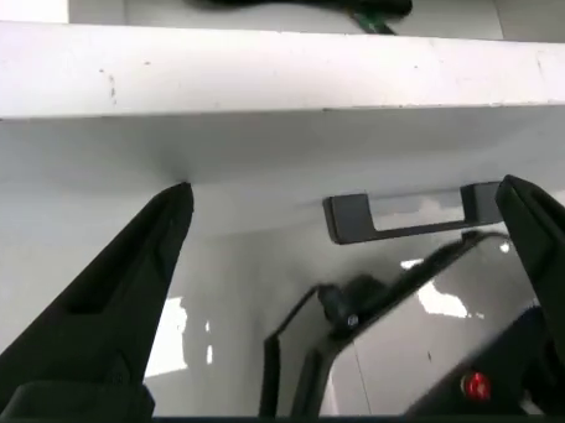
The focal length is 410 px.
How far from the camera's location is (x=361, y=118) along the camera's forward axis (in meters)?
0.10

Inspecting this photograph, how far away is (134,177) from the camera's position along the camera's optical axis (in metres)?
0.13

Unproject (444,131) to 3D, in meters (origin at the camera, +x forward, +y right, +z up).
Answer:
(0.116, 0.048, 0.024)

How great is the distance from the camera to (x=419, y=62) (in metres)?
0.10

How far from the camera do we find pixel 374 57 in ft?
0.32

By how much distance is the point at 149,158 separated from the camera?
11.2cm

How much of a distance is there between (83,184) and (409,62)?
100 mm

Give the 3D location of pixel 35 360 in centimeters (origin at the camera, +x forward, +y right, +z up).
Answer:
(7.2, -4.2, -2.6)

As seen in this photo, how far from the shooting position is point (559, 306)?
91 millimetres

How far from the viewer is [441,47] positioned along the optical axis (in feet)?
0.34

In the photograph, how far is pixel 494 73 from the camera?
0.339 ft

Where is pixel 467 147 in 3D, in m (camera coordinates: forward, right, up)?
(0.133, 0.063, 0.022)

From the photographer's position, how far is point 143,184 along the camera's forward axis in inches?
5.26
